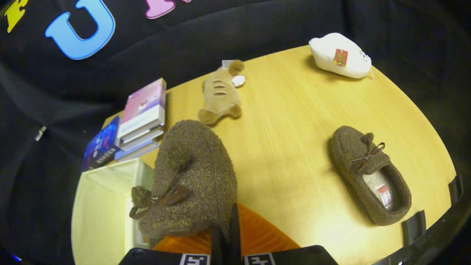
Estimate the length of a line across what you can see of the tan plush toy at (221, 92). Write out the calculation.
Real size ~ 10.4 cm
Opposite edges: (202, 91), (238, 94)
Apparent size = sqrt((238 - 202)**2 + (94 - 91)**2) = 36 px
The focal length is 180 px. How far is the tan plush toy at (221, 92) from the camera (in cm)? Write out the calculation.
Distance = focal length * real size / apparent size = 180 * 10.4 / 36 = 52.0 cm
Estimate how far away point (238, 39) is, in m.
0.659
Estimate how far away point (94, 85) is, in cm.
67.0
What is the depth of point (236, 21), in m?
0.592
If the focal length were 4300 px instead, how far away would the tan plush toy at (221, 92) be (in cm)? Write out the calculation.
Distance = focal length * real size / apparent size = 4300 * 10.4 / 36 = 1242.2 cm
